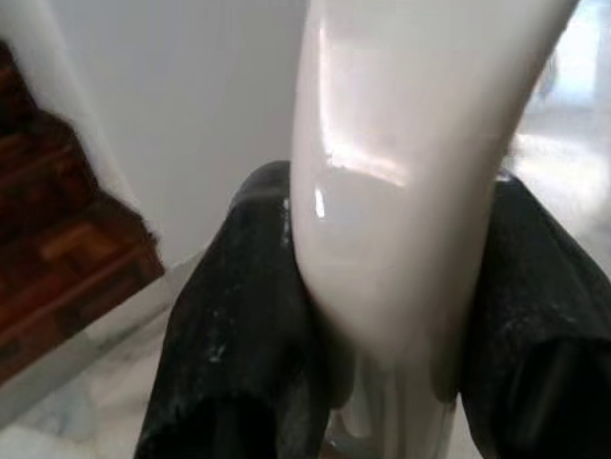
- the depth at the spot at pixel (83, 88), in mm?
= 949
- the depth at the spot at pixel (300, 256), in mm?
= 64
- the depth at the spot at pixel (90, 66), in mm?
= 936
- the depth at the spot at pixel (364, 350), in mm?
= 65
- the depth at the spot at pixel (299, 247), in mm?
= 63
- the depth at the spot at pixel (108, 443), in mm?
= 990
